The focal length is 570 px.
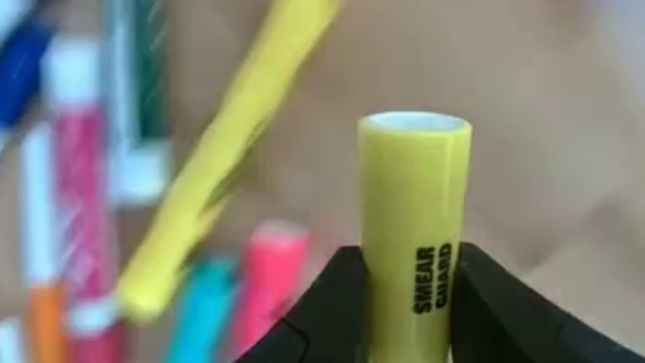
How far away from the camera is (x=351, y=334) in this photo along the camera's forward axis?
7.0cm

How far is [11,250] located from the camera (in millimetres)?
207

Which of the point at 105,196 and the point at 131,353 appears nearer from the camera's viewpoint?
the point at 105,196

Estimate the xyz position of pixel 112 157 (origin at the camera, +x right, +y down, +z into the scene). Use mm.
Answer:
(-66, -7, 183)

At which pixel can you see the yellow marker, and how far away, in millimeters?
[415,271], 88 millimeters

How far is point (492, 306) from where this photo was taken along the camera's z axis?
7.8cm

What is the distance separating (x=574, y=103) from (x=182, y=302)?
0.15 m

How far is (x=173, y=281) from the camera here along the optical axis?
0.629 ft

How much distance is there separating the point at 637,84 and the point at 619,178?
32 mm

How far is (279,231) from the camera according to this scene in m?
0.20

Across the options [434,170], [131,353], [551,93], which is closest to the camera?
[434,170]

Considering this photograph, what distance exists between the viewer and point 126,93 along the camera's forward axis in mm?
178

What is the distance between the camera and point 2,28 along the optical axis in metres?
0.19

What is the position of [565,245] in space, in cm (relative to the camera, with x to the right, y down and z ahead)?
(8.5, 2.2, 19.3)

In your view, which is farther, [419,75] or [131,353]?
[131,353]

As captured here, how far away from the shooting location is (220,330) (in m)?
0.20

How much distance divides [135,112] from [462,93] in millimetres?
105

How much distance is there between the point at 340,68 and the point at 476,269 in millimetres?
110
